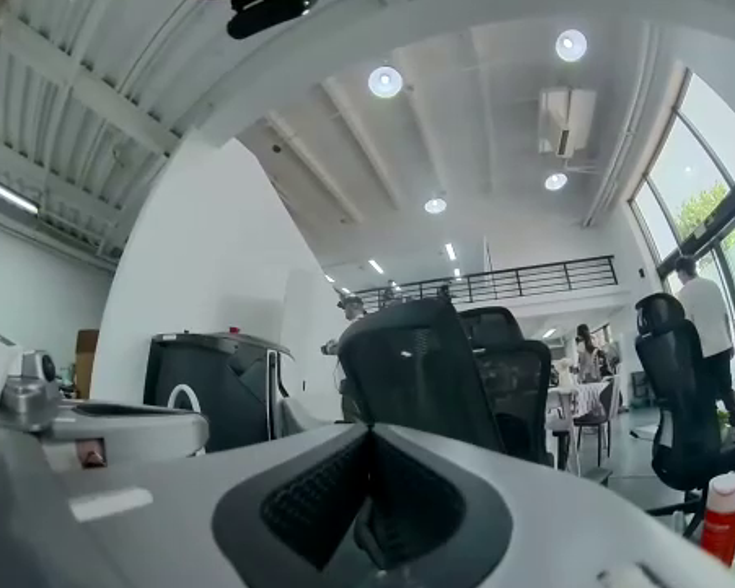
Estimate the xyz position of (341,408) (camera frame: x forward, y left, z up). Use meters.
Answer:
(2.086, 0.241, -1.036)

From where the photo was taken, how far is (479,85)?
10.945ft

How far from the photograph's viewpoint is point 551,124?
3058 mm

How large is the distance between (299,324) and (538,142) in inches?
205.15

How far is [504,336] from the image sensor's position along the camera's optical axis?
2.614ft

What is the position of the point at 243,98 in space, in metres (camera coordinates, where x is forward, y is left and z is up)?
(1.090, 0.698, 1.103)

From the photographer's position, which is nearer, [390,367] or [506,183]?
[390,367]

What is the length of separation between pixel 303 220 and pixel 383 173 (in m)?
2.873

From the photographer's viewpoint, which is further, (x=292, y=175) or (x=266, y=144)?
(x=292, y=175)

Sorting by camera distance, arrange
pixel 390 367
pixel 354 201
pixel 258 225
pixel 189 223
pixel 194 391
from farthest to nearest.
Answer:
pixel 354 201 > pixel 258 225 > pixel 189 223 > pixel 194 391 > pixel 390 367

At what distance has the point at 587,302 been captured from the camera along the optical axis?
4.095 meters

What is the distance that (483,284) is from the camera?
5374mm

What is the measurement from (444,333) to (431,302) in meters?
0.043

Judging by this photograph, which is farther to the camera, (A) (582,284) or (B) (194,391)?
(A) (582,284)

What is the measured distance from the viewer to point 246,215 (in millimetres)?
2500

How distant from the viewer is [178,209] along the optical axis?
3.844ft

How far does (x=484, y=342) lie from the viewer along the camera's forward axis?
2.648 feet

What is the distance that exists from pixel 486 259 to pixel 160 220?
597.3 cm

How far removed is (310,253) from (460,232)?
156.36 inches

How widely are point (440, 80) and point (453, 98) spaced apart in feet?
1.469

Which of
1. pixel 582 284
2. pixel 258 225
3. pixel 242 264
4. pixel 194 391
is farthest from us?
pixel 582 284

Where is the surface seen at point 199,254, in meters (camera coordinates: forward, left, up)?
(1.472, 1.137, 0.272)

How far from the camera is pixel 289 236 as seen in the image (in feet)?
10.920
